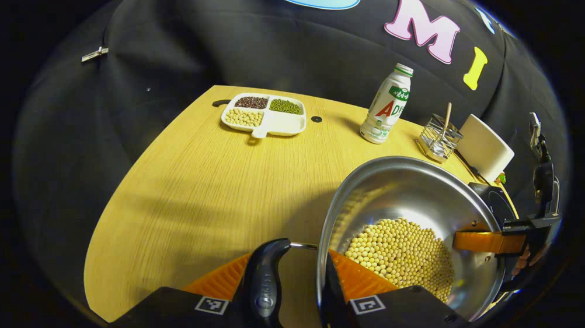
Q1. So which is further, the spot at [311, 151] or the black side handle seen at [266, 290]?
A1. the spot at [311, 151]

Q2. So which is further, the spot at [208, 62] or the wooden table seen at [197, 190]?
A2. the spot at [208, 62]

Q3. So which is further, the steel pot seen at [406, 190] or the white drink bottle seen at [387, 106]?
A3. the white drink bottle

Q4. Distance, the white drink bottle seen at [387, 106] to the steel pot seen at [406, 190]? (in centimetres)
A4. 20.2 centimetres

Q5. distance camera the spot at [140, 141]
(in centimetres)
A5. 47.7 centimetres

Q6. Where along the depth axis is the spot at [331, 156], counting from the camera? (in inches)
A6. 12.3 inches

